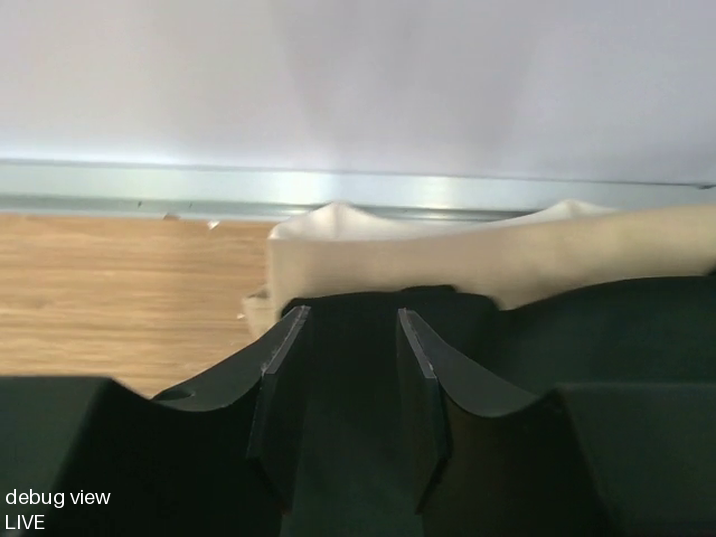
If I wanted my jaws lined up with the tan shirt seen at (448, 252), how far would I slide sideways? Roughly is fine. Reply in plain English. About 2 inches to the right.
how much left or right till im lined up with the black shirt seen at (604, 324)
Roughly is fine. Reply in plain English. Probably 4 inches to the right.
